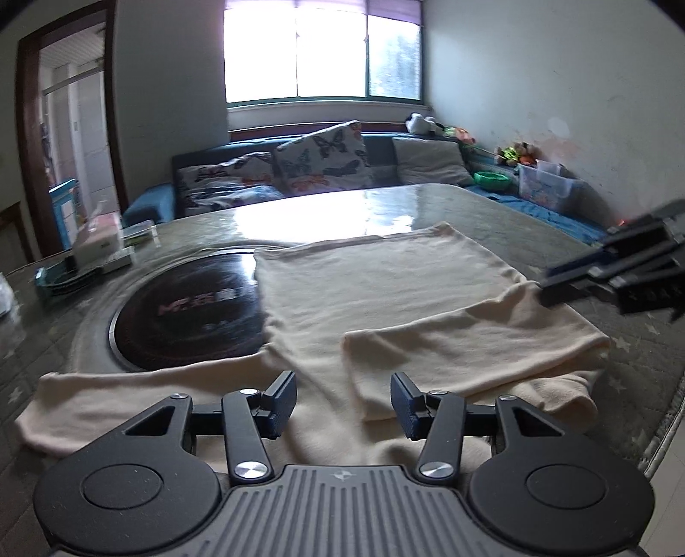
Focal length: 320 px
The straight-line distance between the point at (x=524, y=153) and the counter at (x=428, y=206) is 1.938 metres.
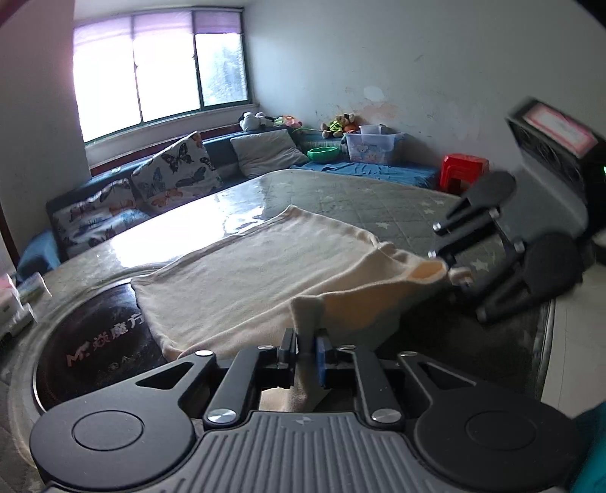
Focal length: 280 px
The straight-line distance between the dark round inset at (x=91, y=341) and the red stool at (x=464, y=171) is 1.855 metres.
